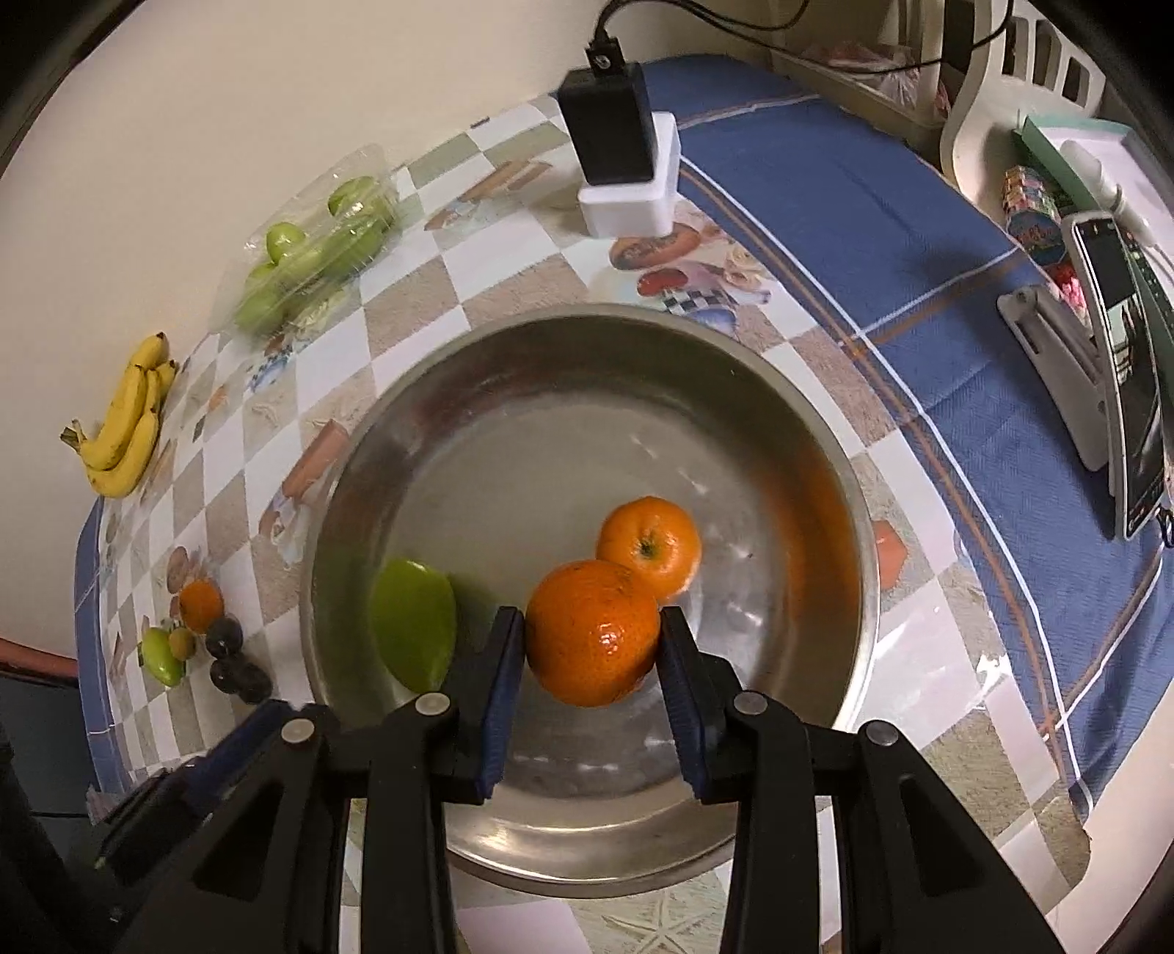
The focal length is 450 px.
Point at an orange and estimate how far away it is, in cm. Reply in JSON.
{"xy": [593, 621], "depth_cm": 10.4}
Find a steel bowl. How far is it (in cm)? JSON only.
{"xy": [486, 468], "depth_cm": 20.2}
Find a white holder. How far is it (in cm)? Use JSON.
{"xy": [629, 210], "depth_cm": 20.3}
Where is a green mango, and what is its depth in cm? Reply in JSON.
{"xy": [409, 604], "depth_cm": 16.3}
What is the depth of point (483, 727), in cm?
7.4
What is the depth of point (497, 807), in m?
0.15
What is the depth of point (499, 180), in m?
0.27
